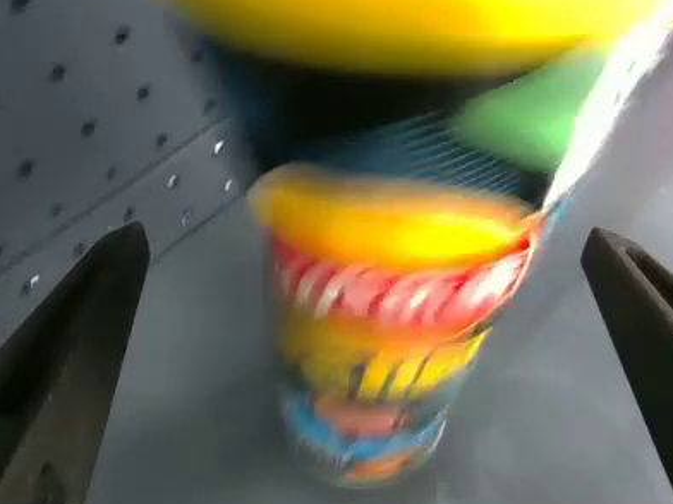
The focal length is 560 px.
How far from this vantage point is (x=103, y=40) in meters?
0.21

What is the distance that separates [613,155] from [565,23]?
267 mm

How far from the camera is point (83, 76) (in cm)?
21.2

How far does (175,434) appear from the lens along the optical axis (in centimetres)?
22.5

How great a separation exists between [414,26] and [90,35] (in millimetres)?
181

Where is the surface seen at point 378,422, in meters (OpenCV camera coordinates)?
(0.012, 0.047, 0.153)

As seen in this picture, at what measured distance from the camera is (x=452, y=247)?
3.83 inches

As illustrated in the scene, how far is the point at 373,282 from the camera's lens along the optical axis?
0.11 meters

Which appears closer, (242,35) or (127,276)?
(242,35)

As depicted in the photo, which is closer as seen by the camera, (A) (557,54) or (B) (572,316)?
(A) (557,54)

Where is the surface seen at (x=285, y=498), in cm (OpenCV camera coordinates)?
(-1.9, 9.4, 20.9)

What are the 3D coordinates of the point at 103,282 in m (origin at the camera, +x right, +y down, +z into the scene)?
(-0.043, 0.006, 0.103)

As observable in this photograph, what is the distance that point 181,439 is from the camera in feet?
0.73

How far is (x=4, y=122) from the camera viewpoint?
19.9cm

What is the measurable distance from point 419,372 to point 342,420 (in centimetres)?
3.5

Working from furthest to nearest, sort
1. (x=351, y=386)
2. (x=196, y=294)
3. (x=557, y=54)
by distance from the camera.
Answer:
(x=196, y=294) > (x=351, y=386) > (x=557, y=54)

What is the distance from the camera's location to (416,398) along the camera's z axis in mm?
144

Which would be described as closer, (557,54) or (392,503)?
(557,54)

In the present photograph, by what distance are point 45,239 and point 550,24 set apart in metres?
0.23

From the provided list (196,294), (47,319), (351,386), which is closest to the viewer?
(47,319)

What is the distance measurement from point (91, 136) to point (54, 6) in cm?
5.1

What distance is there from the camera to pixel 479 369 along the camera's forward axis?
234 mm

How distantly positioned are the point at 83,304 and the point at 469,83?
2.88 inches
